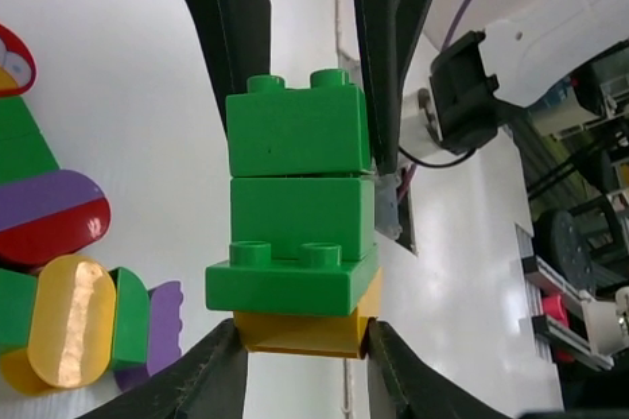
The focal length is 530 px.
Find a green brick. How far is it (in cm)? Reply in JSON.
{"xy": [311, 131], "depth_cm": 12.3}
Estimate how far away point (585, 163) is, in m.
3.44
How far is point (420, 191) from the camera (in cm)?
65.4
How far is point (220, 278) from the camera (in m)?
0.12
